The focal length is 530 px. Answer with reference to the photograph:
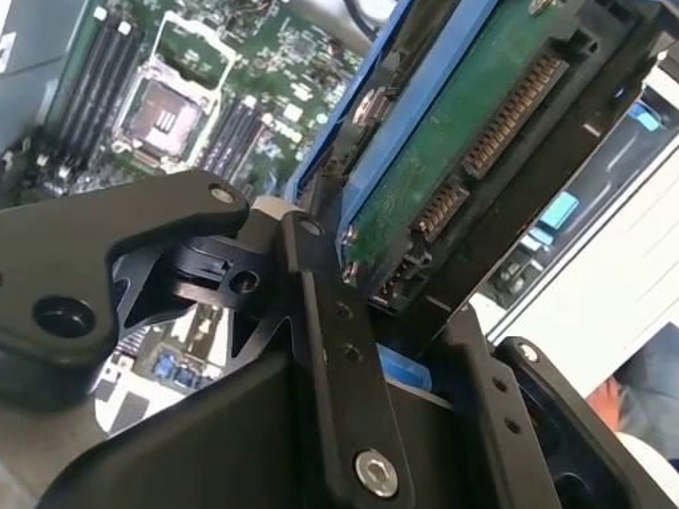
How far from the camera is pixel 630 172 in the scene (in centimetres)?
37.3

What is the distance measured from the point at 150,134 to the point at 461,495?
1.567 feet

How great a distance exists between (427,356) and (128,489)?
2.88 inches

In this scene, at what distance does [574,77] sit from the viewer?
0.091 meters

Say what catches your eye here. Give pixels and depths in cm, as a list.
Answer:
- disk (480, 148): 10.1 cm

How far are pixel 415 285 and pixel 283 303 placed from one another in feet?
0.098

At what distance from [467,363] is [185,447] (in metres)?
0.058

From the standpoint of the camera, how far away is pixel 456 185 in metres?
0.104

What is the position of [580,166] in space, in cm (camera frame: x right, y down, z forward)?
(4.5, -1.6, 9.6)

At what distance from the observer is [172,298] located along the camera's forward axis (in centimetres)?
10.6

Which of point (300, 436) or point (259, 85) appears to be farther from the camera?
point (259, 85)

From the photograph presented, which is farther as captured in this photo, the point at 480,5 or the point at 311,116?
the point at 311,116

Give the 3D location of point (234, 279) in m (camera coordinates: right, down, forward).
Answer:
(-0.022, 0.005, 0.113)

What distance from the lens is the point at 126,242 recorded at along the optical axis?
3.31 inches

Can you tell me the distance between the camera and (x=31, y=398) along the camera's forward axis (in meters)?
0.064

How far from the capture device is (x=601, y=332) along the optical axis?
0.662 meters

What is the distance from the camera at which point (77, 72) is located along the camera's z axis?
1.517 ft

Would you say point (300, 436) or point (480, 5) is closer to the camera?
point (300, 436)
